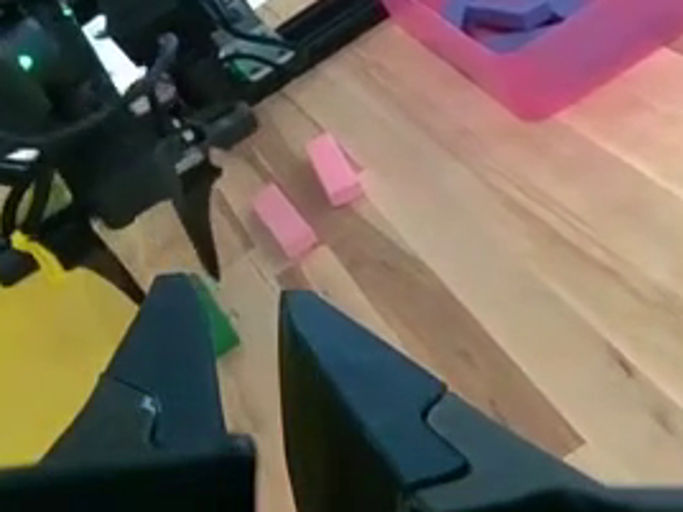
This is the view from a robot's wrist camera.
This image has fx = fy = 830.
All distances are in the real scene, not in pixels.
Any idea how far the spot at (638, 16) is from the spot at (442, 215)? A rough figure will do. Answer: Looks like 18 centimetres.
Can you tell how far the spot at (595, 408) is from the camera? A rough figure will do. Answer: Maybe 44 centimetres.
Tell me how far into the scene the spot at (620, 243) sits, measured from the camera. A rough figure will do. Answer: 50 centimetres or so.
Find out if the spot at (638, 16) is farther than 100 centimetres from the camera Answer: no
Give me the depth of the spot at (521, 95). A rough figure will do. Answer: 58 centimetres.
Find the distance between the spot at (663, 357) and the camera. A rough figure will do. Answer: Depth: 44 centimetres.
